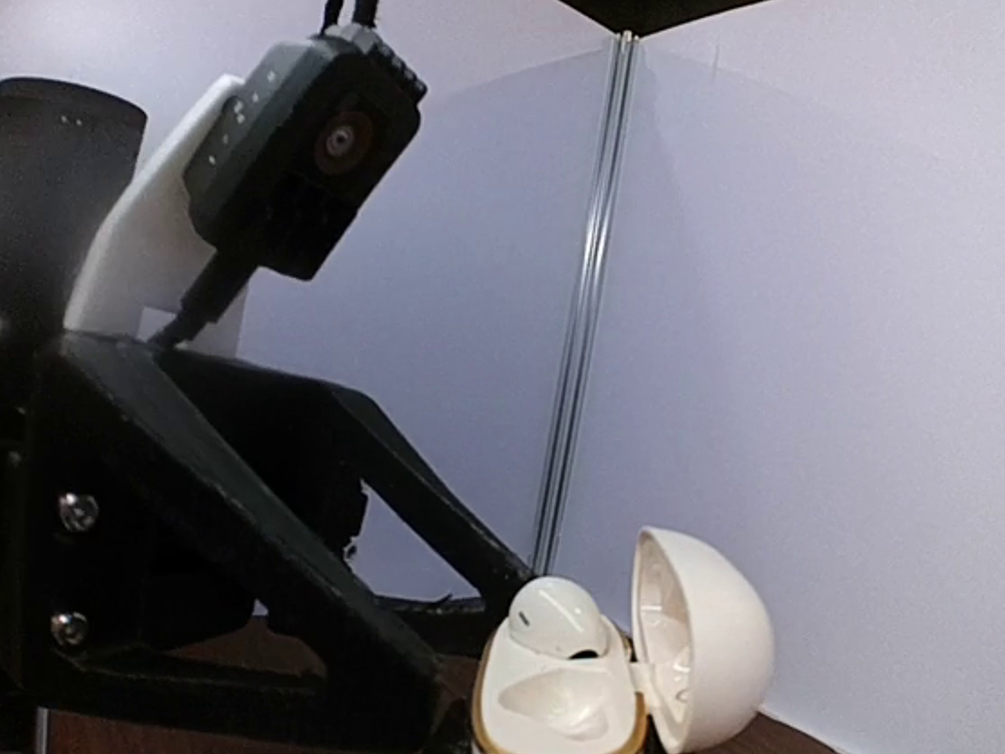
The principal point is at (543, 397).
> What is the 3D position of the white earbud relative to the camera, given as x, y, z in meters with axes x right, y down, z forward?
(0.002, 0.033, 0.088)
